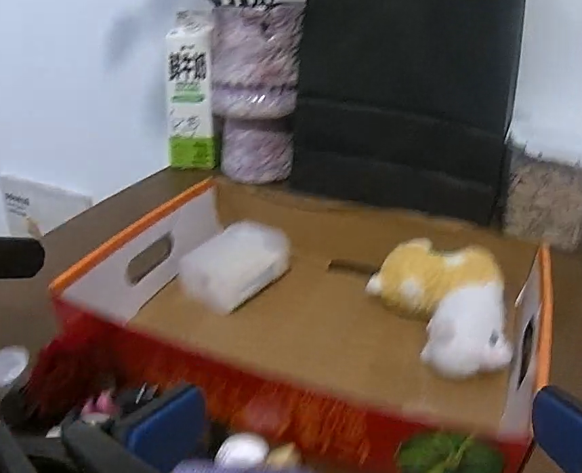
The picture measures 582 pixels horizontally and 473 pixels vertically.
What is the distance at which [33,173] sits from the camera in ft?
3.835

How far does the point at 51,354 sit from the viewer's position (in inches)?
12.17

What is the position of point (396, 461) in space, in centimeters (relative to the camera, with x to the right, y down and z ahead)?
(5.6, 12.6, 25.8)

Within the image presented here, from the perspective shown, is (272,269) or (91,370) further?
(272,269)

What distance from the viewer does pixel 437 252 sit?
435 millimetres

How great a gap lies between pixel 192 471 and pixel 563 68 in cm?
59.4

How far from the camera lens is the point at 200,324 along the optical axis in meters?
0.418

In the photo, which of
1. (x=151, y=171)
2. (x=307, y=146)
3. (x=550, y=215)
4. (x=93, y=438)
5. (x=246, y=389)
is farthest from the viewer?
(x=151, y=171)

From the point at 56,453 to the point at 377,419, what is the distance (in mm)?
197

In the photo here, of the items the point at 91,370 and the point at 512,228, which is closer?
the point at 91,370

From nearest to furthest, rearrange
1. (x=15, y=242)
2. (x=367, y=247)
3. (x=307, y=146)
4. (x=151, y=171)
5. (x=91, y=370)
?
1. (x=15, y=242)
2. (x=91, y=370)
3. (x=367, y=247)
4. (x=307, y=146)
5. (x=151, y=171)

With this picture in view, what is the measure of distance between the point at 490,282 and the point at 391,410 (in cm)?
18.1

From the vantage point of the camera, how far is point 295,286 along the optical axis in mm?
468

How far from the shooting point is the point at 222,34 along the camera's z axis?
615mm

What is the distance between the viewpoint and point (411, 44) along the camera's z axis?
1.704ft

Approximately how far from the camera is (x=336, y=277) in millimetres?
480

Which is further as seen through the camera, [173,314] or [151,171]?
[151,171]

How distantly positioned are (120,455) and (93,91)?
100.9 cm

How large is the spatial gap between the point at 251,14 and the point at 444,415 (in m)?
0.503

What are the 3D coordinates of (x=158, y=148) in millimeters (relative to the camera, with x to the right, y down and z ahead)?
(-253, -166, 920)

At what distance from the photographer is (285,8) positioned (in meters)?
0.588

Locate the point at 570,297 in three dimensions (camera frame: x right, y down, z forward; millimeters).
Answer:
(277, 59, 445)

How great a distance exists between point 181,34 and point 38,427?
56.0 cm
